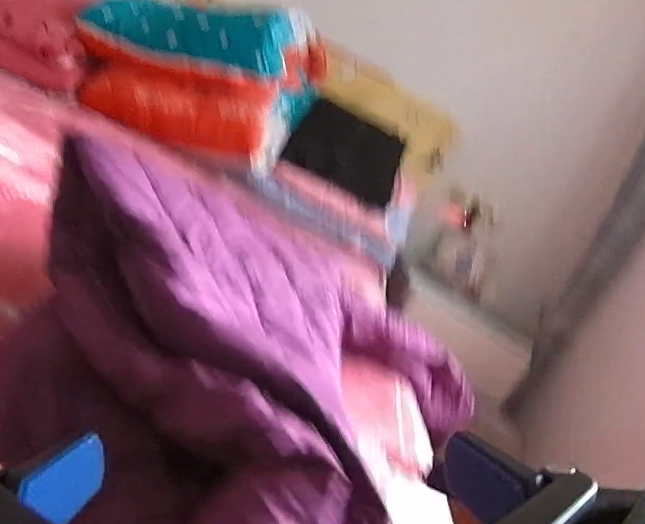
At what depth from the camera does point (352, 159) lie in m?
1.53

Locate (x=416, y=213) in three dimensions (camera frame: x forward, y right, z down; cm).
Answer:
(194.3, 34.9, -18.3)

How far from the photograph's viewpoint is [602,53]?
1.77m

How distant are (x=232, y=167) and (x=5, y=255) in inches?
40.52

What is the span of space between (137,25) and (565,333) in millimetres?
1733

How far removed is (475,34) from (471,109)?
29.4 centimetres

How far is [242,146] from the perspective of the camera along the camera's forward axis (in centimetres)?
136.0

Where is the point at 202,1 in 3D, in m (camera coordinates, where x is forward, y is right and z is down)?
(1.765, -0.423, -0.981)

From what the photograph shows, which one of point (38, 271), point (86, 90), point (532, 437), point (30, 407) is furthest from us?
point (532, 437)

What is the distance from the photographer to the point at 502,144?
188.3 cm

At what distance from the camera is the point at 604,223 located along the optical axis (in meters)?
1.72

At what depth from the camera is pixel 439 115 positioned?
183.6 centimetres

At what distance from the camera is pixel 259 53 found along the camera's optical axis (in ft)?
4.08

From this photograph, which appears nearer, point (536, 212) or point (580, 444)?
point (580, 444)

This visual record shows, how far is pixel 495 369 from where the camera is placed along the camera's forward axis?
1.68m

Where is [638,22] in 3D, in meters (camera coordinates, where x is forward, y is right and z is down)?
(1.723, 1.306, -1.003)

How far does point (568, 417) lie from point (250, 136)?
135.8 centimetres

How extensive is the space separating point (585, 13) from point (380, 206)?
1.23 m

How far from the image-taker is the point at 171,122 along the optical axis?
53.26 inches

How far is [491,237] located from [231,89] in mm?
1139

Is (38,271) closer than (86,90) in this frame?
Yes

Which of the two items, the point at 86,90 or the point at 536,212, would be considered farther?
the point at 536,212

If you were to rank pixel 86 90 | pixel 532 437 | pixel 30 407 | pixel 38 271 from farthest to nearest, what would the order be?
pixel 532 437
pixel 86 90
pixel 38 271
pixel 30 407
